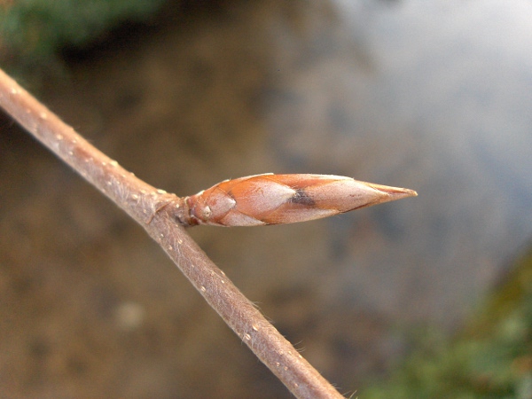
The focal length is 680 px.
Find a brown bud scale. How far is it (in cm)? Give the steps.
Location: (285, 199)
Opposite edges: (189, 206), (414, 191)
Span in the image = sqrt((414 - 189)^2 + (206 - 191)^2) = 225 px
Real span ≈ 1.8 cm
Distance = focal length * real span / span in the image = 680 * 1.8 / 225 = 5.4 cm
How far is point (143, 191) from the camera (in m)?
0.07
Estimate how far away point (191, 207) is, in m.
0.06
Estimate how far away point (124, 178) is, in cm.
6.6
